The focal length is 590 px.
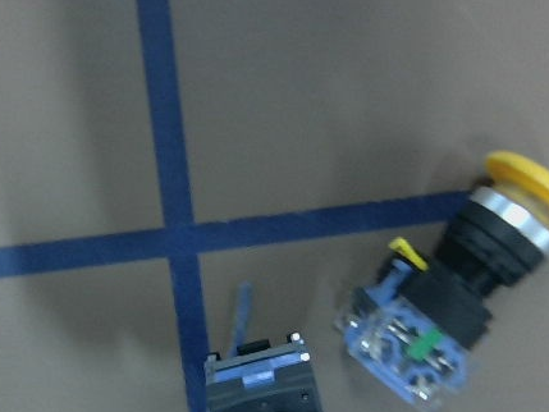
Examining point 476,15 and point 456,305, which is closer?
point 456,305

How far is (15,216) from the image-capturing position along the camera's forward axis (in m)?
0.18

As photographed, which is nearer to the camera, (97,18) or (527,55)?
(97,18)

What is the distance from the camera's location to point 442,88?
20.3cm

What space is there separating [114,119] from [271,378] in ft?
0.31

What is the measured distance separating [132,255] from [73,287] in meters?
0.02

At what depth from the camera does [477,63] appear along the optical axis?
20.4 cm

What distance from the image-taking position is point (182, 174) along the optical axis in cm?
19.3

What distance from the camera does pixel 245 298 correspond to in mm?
199

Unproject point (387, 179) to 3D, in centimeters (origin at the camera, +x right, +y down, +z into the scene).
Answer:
(3.7, -0.9, 20.3)

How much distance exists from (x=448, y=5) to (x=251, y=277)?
109 mm

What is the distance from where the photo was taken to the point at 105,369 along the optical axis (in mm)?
194

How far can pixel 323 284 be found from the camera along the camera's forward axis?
203mm

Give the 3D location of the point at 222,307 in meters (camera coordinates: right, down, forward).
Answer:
(-0.018, 0.034, 0.198)

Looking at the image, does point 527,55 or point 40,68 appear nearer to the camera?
point 40,68

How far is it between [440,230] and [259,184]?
6.4 cm

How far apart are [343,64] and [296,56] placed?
1.6 centimetres

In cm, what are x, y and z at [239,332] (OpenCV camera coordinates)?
(-1.2, 4.3, 20.0)

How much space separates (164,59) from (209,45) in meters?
0.01

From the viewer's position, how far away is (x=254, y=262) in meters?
0.20

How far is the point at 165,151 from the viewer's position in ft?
0.63
